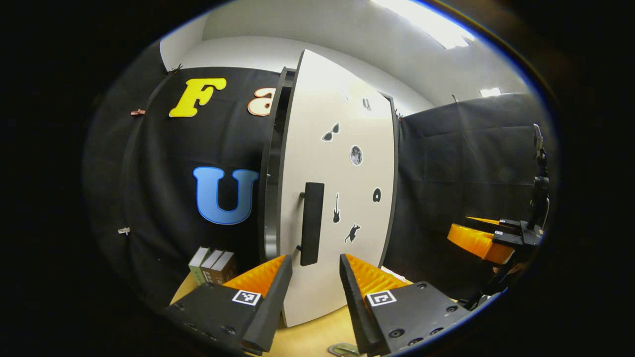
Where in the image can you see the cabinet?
(274,164)

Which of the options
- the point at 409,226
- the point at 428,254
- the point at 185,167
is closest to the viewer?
the point at 185,167

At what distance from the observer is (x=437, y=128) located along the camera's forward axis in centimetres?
78.0

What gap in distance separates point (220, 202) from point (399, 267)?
3.901 ft

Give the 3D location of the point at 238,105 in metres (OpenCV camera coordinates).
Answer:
(-0.429, -0.482, 0.714)

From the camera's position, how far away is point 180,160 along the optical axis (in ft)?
1.884

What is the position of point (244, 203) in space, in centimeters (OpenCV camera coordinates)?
(-35.3, 12.4, 72.6)

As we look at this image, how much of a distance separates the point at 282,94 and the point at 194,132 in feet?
1.889

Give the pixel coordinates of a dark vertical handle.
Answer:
(311, 223)

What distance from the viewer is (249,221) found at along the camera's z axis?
730 millimetres

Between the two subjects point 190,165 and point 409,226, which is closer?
point 190,165

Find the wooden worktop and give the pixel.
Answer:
(307, 336)

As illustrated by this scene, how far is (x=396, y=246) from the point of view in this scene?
914 millimetres

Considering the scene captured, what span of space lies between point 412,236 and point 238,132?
4.104 feet

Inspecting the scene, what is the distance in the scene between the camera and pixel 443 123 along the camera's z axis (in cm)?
73.6

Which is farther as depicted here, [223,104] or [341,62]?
[341,62]

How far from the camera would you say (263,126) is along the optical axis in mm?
785

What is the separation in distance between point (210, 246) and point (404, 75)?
2.458 metres

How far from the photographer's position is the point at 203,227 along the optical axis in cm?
61.6

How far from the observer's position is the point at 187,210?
0.584 meters
